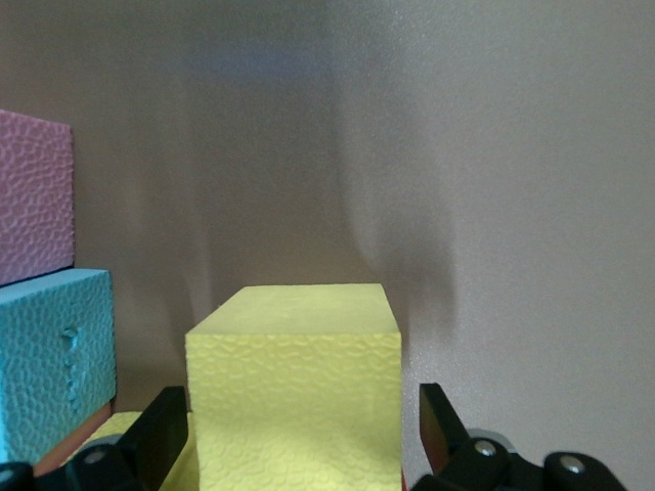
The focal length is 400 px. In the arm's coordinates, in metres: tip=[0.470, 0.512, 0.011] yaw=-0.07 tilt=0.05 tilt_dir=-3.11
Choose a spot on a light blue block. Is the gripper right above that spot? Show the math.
Light blue block: pixel (51, 358)
Where the gripper would land: (303, 391)
Error right in the image ~ -0.088 m
Error up in the image ~ 0.024 m
Image right, in the arm's axes = (cos(yaw), sin(yaw)) = (cos(-0.07), sin(-0.07)) = (0.998, -0.070)
Image up, in the arm's axes = (-sin(yaw), cos(yaw)) = (0.070, 0.998)
Move = error right * image right + error up * image up = -0.088 * (0.998, -0.070) + 0.024 * (0.070, 0.998) = (-0.086, 0.030) m
Target = tip + move = (0.470, 0.512) + (-0.086, 0.030) = (0.384, 0.542) m
Distance to move = sqrt((-0.086)**2 + 0.030**2) = 0.091 m
Lined up (within 0.02 m)? 0.091 >= 0.02, so no
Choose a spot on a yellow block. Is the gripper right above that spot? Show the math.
Yellow block: pixel (298, 358)
Where the gripper would land: (303, 391)
Error right in the image ~ 0.005 m
Error up in the image ~ 0.035 m
Image right, in the arm's axes = (cos(yaw), sin(yaw)) = (cos(-0.07), sin(-0.07)) = (0.998, -0.070)
Image up, in the arm's axes = (-sin(yaw), cos(yaw)) = (0.070, 0.998)
Move = error right * image right + error up * image up = 0.005 * (0.998, -0.070) + 0.035 * (0.070, 0.998) = (0.007, 0.035) m
Target = tip + move = (0.470, 0.512) + (0.007, 0.035) = (0.477, 0.547) m
Distance to move = sqrt(0.007**2 + 0.035**2) = 0.036 m
Lined up (within 0.02 m)? 0.036 >= 0.02, so no
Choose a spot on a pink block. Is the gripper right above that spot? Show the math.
Pink block: pixel (36, 195)
Where the gripper would land: (303, 391)
Error right in the image ~ -0.100 m
Error up in the image ~ 0.081 m
Image right, in the arm's axes = (cos(yaw), sin(yaw)) = (cos(-0.07), sin(-0.07)) = (0.998, -0.070)
Image up, in the arm's axes = (-sin(yaw), cos(yaw)) = (0.070, 0.998)
Move = error right * image right + error up * image up = -0.100 * (0.998, -0.070) + 0.081 * (0.070, 0.998) = (-0.094, 0.088) m
Target = tip + move = (0.470, 0.512) + (-0.094, 0.088) = (0.376, 0.600) m
Distance to move = sqrt((-0.094)**2 + 0.088**2) = 0.129 m
Lined up (within 0.02 m)? 0.129 >= 0.02, so no
